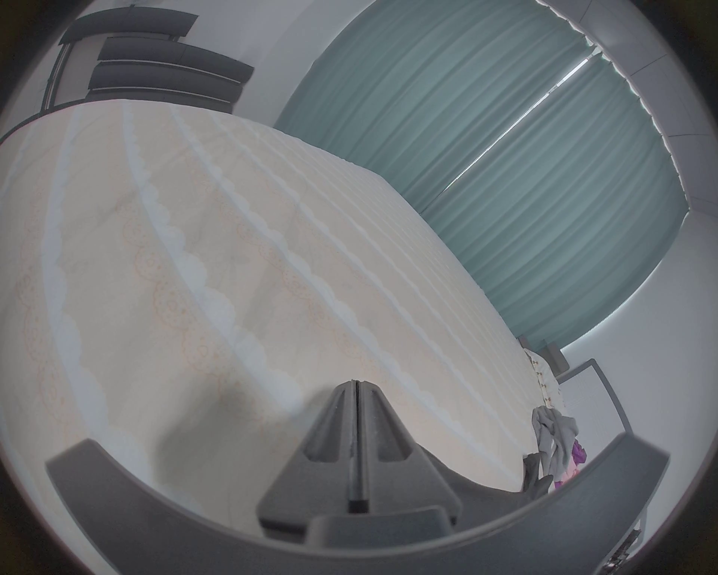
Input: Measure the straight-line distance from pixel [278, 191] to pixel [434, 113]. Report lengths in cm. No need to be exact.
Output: 151 cm
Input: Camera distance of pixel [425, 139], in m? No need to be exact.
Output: 1.12 m
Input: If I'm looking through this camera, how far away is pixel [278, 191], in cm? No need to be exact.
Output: 21 cm
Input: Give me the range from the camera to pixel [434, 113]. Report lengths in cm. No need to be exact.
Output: 103 cm
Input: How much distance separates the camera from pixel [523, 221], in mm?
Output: 1046 mm
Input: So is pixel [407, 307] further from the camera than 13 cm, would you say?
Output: yes
